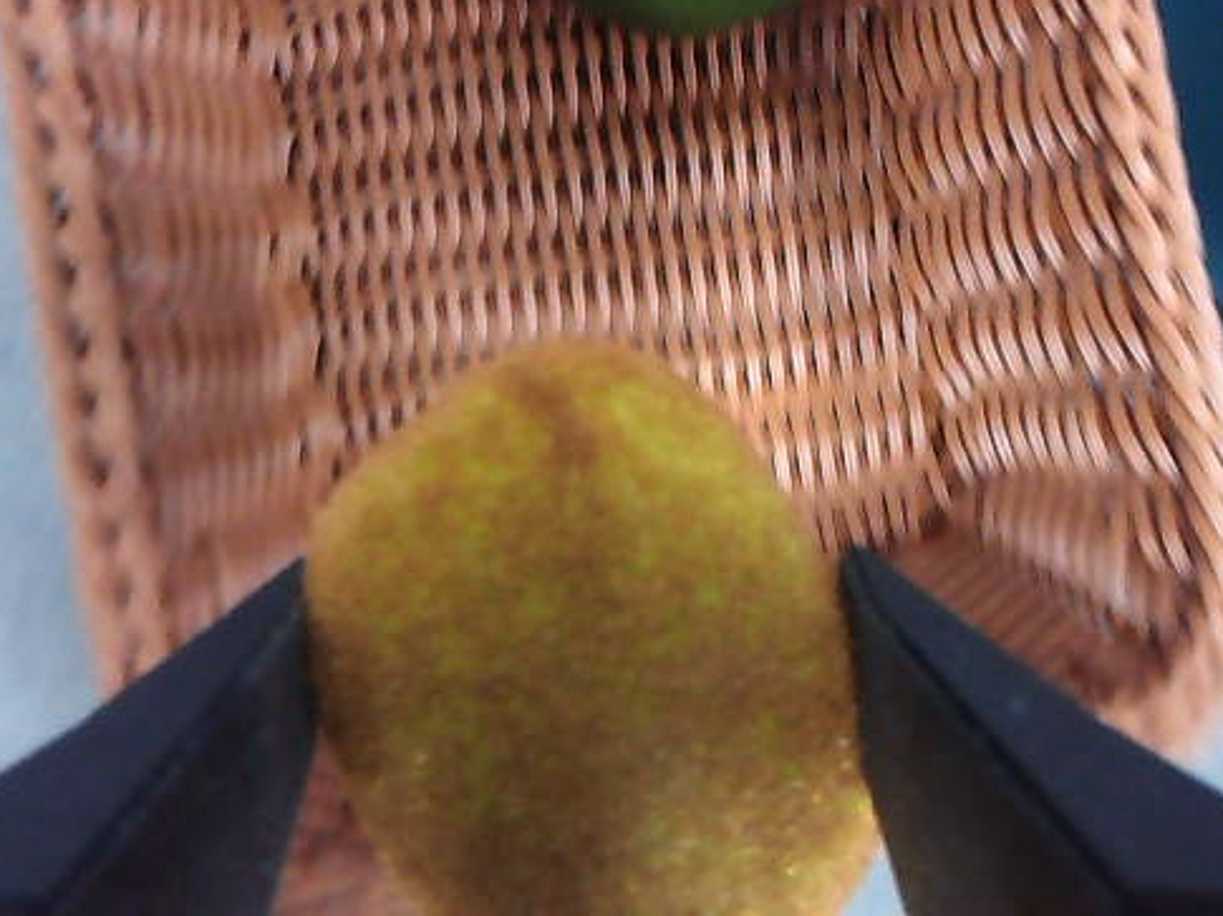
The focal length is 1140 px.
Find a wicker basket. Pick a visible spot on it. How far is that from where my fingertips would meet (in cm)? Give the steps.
Where the fingertips would meet: pixel (598, 587), depth ≈ 12.3 cm
Wicker basket: pixel (331, 165), depth ≈ 25.1 cm
Ahead = object depth - fingertip depth = 25.1 - 12.3 = 12.8 cm
Right of the fingertips ≈ -5.7 cm
Down from the fingertips ≈ -6.2 cm
Distance = √(ahead² + right² + down²) = √(12.8² + (-5.7)² + (-6.2)²) = 15.3 cm
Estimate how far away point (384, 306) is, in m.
0.249
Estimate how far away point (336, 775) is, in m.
0.109
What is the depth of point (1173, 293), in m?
0.197
